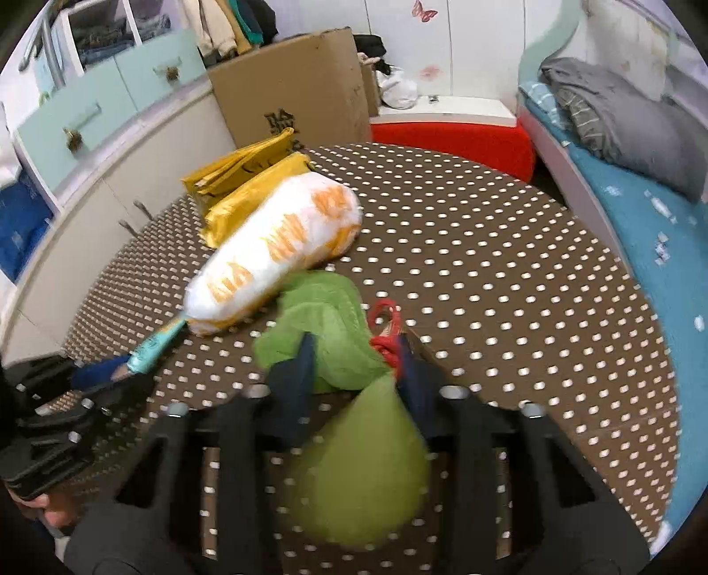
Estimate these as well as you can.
Which has more distance from the camera: the spot at pixel (355,205) or the spot at pixel (358,358)?
spot at pixel (355,205)
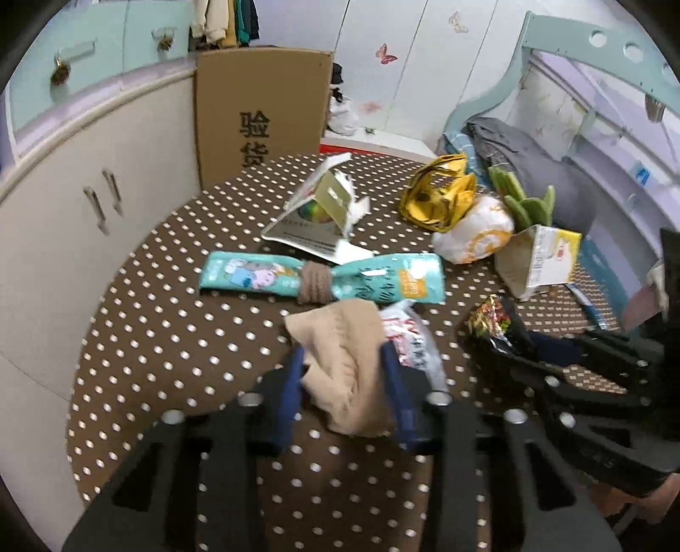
Which has more distance from the camera: the spot at pixel (298,380) or the spot at pixel (198,105)?
spot at pixel (198,105)
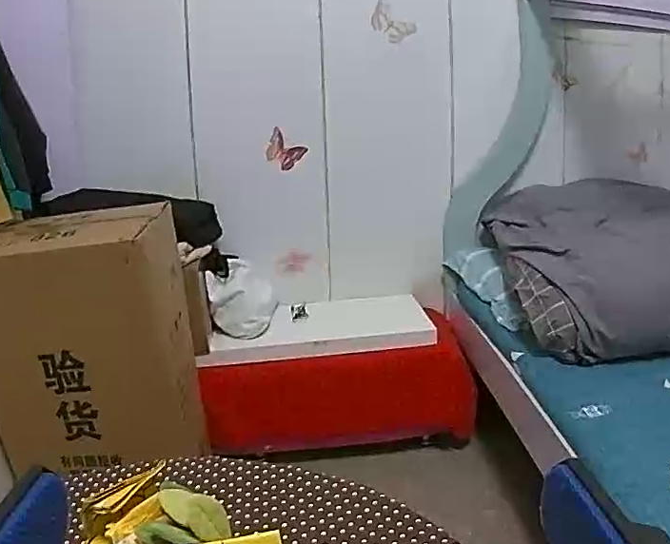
Which has more distance from the camera: the spot at pixel (338,60) or the spot at pixel (644,290)?
spot at pixel (338,60)
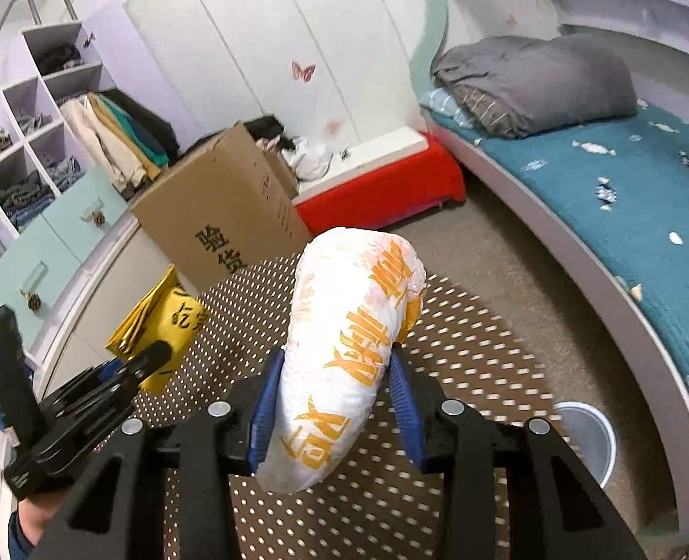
Which has more distance from the camera: the spot at pixel (196,363) or the spot at pixel (421,37)?
spot at pixel (421,37)
